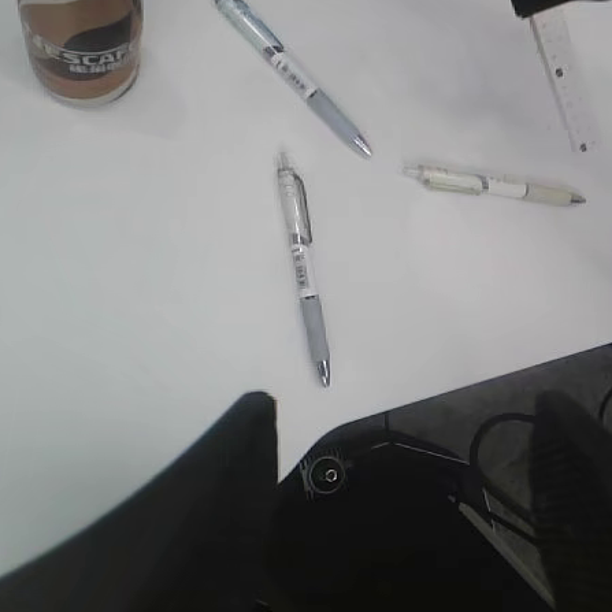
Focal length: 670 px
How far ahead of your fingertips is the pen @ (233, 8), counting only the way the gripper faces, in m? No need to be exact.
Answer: 0.36 m along the approach axis.
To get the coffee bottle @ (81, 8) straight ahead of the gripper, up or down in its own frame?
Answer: It's up in the gripper's frame.
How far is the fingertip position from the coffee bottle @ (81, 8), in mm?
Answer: About 277 mm from the coffee bottle @ (81, 8).
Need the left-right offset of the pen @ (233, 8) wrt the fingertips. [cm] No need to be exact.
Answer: 11 cm to the left, approximately.
